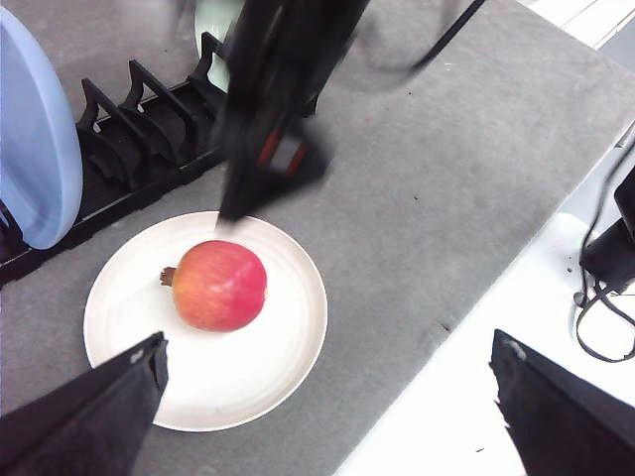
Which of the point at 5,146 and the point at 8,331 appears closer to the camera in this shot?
the point at 8,331

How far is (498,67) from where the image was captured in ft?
2.338

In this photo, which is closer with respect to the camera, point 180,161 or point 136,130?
point 136,130

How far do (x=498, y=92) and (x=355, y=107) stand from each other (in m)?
0.233

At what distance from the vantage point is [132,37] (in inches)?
23.63

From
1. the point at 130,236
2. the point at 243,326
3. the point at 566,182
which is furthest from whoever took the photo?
the point at 566,182

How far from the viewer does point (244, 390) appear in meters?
0.385

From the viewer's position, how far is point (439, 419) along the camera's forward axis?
0.405 m

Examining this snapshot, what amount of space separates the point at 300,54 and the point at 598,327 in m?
0.437

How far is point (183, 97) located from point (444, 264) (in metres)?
0.361

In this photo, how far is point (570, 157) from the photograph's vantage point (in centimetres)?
62.8

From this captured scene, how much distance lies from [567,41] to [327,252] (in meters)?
0.635

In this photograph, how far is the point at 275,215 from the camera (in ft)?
1.612

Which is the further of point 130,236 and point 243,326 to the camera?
point 130,236

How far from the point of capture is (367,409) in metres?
0.400

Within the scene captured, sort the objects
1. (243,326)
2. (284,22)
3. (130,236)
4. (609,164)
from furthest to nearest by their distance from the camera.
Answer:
(609,164) → (130,236) → (243,326) → (284,22)

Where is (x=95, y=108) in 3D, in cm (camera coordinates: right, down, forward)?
(-24.1, -13.2, 46.6)

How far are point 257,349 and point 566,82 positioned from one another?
2.119 ft

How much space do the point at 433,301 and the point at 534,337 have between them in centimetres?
10.9

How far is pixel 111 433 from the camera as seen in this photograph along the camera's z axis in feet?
0.306

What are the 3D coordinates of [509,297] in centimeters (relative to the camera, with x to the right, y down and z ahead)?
(19.3, 6.5, 48.7)

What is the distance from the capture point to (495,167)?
0.592m

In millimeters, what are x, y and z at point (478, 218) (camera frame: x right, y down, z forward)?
(177, -22, 539)
